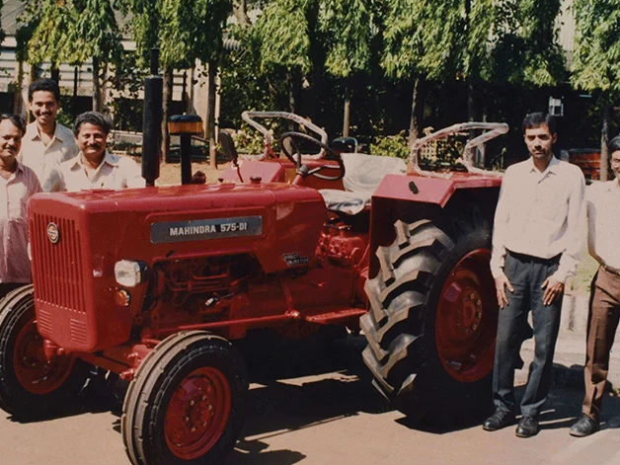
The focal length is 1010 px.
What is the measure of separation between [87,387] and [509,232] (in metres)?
2.59

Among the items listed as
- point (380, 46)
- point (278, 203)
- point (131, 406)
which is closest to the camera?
point (131, 406)

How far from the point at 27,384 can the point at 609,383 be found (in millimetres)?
3646

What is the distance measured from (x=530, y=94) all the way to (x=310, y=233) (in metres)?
18.5

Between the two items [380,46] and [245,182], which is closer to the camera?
[245,182]

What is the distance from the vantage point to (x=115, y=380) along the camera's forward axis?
6.05 meters

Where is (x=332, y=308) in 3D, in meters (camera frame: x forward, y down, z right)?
(5.79, 0.43, 0.13)

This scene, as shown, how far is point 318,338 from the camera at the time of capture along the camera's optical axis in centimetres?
666

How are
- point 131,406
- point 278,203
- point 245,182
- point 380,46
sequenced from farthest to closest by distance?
point 380,46 > point 245,182 > point 278,203 > point 131,406

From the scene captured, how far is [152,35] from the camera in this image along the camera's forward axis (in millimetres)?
20894

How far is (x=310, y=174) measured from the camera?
655cm

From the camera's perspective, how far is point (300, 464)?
4977 millimetres

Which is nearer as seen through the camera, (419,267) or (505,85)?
(419,267)

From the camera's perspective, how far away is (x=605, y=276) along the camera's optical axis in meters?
5.53

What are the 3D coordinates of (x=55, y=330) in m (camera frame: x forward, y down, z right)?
(4.91, 0.48, -1.25)

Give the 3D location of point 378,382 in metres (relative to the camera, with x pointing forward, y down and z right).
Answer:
(5.47, 0.81, 0.37)

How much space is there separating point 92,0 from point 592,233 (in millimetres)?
16658

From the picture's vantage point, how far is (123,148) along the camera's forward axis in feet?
84.2

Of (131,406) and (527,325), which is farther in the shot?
(527,325)

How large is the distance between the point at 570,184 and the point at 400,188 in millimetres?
911

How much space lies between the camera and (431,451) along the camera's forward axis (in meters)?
5.29

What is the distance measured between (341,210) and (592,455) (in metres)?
1.94

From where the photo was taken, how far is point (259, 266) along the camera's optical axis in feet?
17.5
